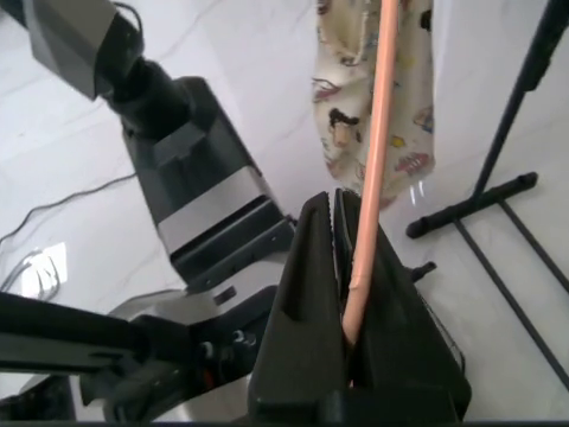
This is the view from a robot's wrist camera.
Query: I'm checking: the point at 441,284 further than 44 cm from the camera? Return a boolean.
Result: True
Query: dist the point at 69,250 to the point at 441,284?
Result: They're about 117.0 cm apart.
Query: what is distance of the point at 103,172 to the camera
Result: The camera is 141.8 cm from the point at 103,172.
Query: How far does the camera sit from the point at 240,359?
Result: It's about 40.6 cm away.
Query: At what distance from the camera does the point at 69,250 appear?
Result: The depth is 128.9 cm.
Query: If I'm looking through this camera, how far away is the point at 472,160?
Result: Depth: 117.8 cm.
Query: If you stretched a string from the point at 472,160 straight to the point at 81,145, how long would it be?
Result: Approximately 142.6 cm.
